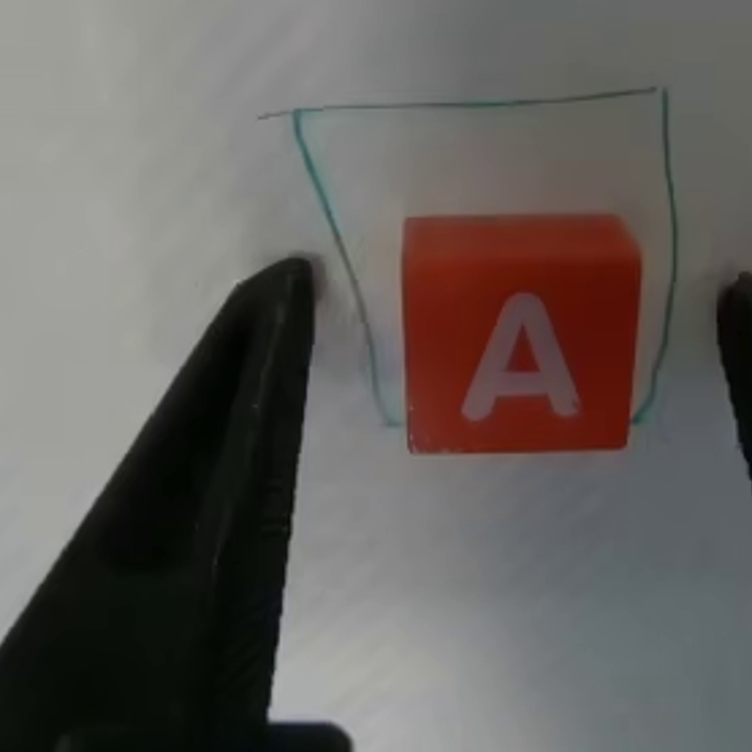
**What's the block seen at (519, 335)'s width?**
1.1 inches

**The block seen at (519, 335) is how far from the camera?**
Approximately 4.3 inches.

